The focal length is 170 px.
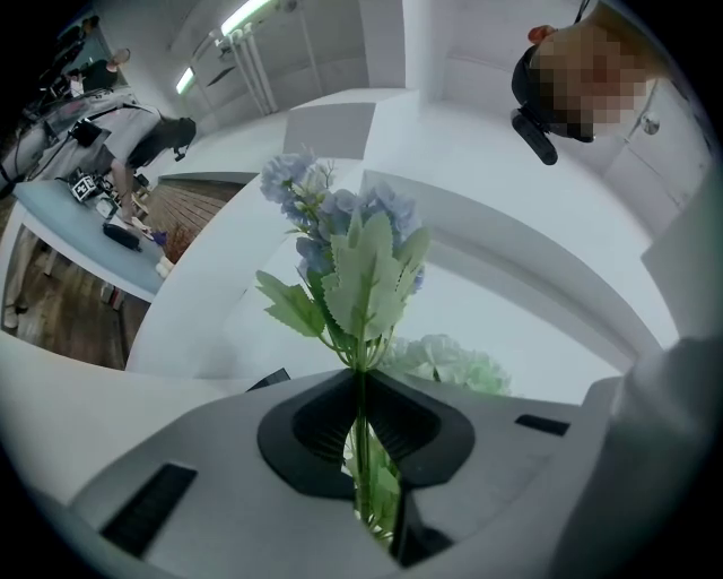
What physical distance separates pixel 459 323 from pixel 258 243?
555 millimetres

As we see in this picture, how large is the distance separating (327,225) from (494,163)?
782 millimetres

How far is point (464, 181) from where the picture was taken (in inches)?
16.76

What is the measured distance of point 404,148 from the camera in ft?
1.785

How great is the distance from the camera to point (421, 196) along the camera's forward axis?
0.481 metres

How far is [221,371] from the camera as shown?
1.018ft

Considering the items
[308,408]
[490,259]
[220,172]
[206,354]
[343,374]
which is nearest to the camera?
[308,408]

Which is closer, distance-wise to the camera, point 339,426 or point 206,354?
point 339,426

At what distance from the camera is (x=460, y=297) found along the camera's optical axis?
0.448m

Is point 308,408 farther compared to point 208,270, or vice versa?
point 208,270

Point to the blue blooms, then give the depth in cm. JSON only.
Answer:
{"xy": [338, 221], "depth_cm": 10.7}

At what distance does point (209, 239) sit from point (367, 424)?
62.7 cm

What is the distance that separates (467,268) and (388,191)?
19.36 inches

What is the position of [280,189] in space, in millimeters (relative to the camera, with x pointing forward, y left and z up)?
(114, 60, 74)

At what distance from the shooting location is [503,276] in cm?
45.5

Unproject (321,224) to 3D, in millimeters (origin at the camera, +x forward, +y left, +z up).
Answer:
(107, 25, 41)

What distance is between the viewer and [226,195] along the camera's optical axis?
0.925m

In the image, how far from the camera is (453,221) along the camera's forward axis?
49.4 cm
